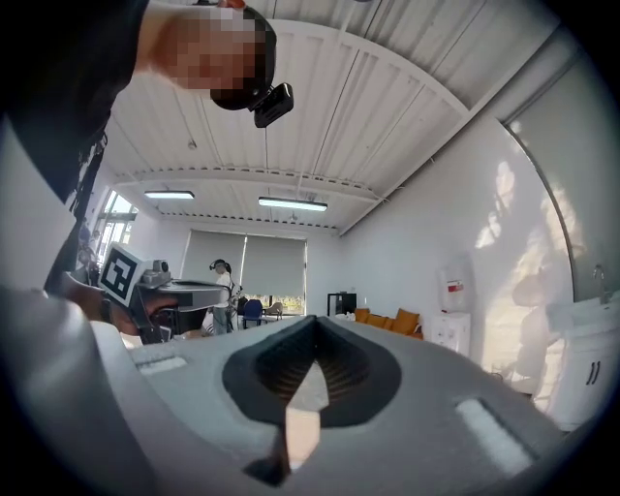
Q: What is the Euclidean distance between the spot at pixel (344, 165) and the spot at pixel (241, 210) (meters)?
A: 2.8 m
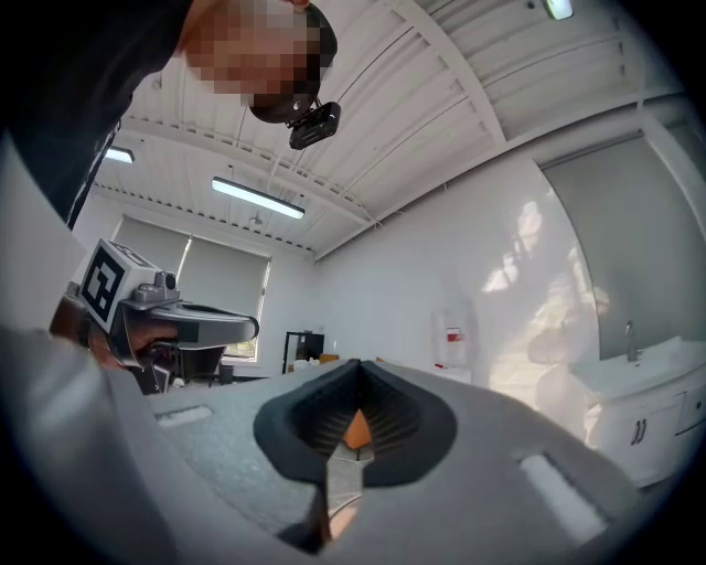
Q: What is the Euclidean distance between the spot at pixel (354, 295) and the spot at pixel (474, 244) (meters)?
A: 1.8 m
